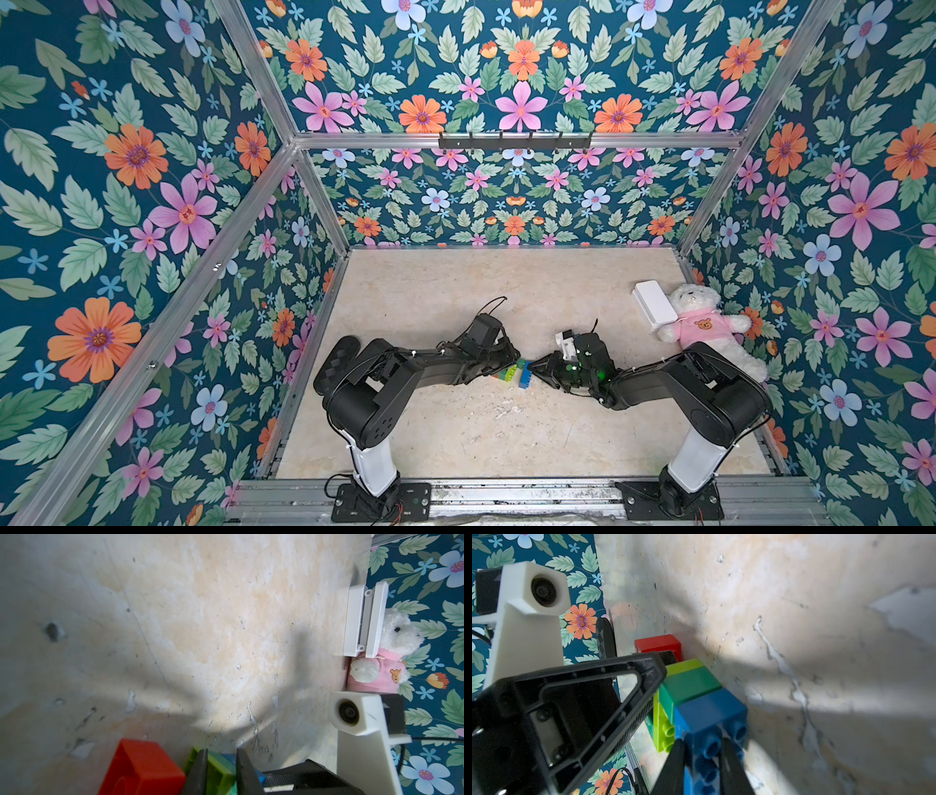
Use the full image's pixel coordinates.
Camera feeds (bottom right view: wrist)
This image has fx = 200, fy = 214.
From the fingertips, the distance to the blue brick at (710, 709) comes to 19 millimetres.
